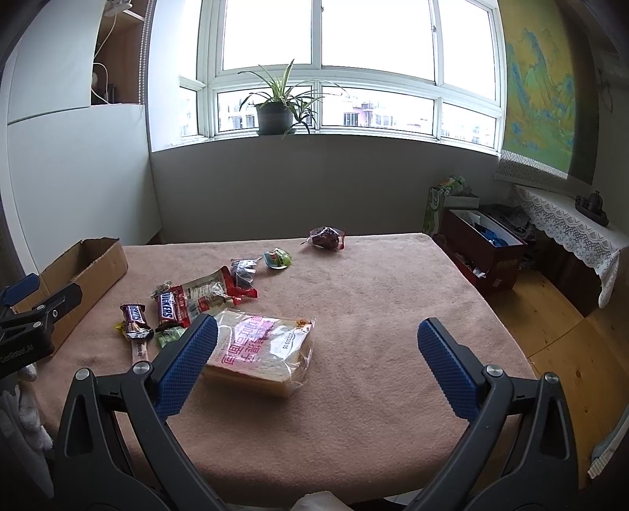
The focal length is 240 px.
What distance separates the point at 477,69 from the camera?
121.7 centimetres

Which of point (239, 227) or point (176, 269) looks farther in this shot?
point (239, 227)

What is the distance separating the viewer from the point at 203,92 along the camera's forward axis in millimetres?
1201

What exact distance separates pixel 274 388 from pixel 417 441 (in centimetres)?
13.4

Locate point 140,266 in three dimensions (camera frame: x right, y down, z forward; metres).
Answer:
(-0.340, 0.037, 0.379)

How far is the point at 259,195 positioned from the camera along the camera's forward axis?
854 millimetres

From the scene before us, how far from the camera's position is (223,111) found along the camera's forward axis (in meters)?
1.344

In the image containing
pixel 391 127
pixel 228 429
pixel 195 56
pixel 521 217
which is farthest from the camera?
pixel 391 127

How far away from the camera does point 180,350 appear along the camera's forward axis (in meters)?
0.075

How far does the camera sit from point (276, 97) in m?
0.714

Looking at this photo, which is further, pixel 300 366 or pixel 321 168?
pixel 321 168

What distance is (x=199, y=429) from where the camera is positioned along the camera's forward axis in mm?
150

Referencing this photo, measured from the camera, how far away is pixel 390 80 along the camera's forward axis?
1296 mm

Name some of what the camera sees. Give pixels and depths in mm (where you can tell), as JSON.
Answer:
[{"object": "lace-covered side table", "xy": [570, 228]}, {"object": "red-brown chest", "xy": [484, 252], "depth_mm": 611}, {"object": "bagged bread slice pack", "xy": [262, 354], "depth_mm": 197}]

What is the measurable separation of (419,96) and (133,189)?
1777 mm

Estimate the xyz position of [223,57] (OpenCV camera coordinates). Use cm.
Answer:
(-60.6, -124.3, 113.4)

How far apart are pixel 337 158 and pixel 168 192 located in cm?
66.2

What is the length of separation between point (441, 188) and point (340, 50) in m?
1.192
